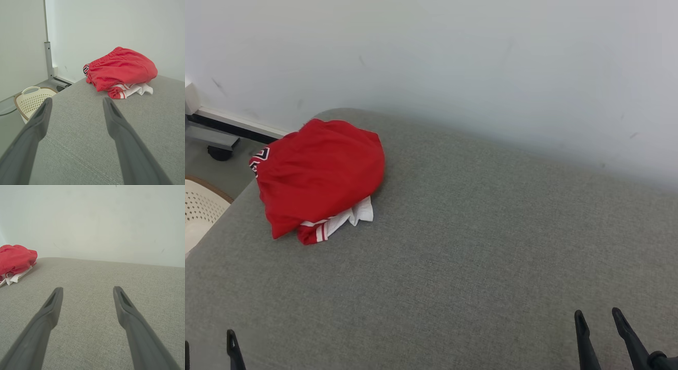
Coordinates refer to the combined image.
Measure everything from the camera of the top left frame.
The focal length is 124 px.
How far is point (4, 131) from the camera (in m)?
0.64
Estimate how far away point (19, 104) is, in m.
0.74
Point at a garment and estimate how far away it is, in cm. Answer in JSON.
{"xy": [120, 70], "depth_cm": 33.0}
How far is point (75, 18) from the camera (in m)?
0.82
